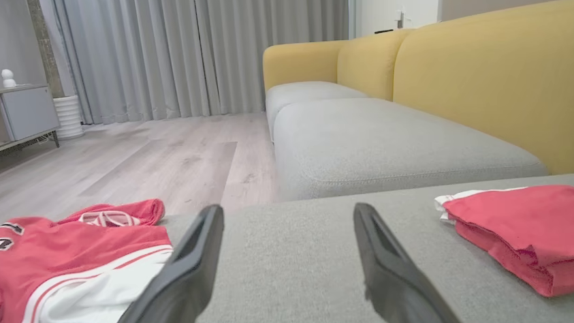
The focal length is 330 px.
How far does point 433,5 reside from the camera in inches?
73.85

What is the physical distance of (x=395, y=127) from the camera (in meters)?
0.964

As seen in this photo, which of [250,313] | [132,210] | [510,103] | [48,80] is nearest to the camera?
[250,313]

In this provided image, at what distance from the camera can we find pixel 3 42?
2.602 m

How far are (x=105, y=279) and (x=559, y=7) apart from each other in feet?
3.487

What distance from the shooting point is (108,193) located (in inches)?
63.14

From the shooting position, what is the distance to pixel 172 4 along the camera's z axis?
3.415m

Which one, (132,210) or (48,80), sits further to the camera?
(48,80)

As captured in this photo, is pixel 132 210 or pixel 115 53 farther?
pixel 115 53

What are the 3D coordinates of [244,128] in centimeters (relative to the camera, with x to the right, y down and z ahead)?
(-37.1, -28.3, 293.0)

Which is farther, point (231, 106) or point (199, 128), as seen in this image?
point (231, 106)

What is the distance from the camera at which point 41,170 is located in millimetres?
2092

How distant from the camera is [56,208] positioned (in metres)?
1.477

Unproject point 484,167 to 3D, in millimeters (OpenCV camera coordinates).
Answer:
(428, 13, 716)

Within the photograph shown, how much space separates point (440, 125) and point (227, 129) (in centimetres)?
215.7

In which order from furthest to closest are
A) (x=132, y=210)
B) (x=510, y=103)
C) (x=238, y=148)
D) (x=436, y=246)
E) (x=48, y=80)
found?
(x=48, y=80)
(x=238, y=148)
(x=510, y=103)
(x=132, y=210)
(x=436, y=246)

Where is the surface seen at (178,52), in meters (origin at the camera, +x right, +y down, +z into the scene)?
(-1.120, -1.129, 3.533)

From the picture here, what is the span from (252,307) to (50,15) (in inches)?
159.64

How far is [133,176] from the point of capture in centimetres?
185.1

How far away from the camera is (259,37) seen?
11.742ft

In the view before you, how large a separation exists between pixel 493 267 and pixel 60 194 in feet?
6.212

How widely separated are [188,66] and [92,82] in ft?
3.341

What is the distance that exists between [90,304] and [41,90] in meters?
2.833
